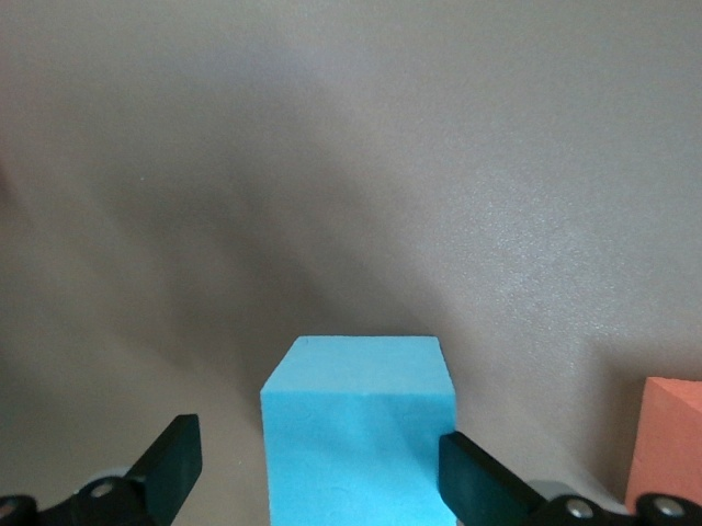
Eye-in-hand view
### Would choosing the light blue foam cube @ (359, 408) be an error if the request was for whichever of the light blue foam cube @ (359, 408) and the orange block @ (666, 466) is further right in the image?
yes

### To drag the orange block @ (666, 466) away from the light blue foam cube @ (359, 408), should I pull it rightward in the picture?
yes

